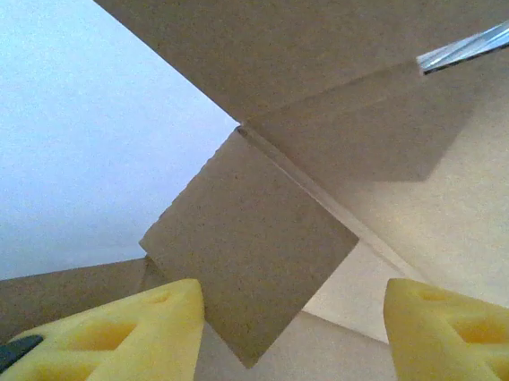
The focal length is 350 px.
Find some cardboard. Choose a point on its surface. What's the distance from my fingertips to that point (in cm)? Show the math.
Where the fingertips would meet: at (293, 296), depth ≈ 9.4 cm
Cardboard: at (244, 231), depth ≈ 9.5 cm
Ahead = object depth - fingertip depth = 9.5 - 9.4 = 0.1 cm
Right of the fingertips ≈ -1.3 cm
Down from the fingertips ≈ -1.7 cm
Distance = √(ahead² + right² + down²) = √(0.1² + (-1.3)² + (-1.7)²) = 2.1 cm
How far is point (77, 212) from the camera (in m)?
0.14
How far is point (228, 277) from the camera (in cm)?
9.5
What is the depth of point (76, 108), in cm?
16.0
